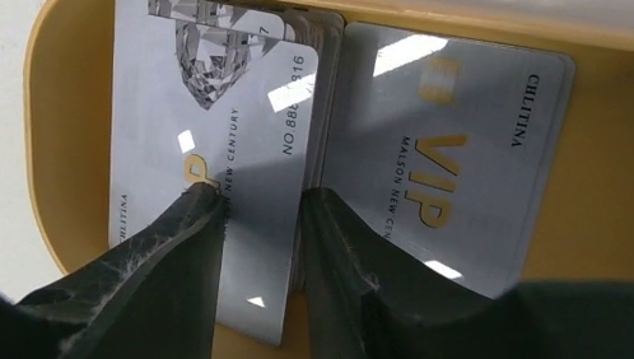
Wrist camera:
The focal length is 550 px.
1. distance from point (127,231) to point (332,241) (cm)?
8.2
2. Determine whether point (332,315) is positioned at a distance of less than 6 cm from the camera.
no
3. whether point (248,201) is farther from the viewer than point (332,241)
yes
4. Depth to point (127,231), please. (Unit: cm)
16.1
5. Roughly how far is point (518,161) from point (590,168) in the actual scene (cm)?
1.6
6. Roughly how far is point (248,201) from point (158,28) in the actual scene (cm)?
5.0
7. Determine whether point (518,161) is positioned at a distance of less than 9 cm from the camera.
no
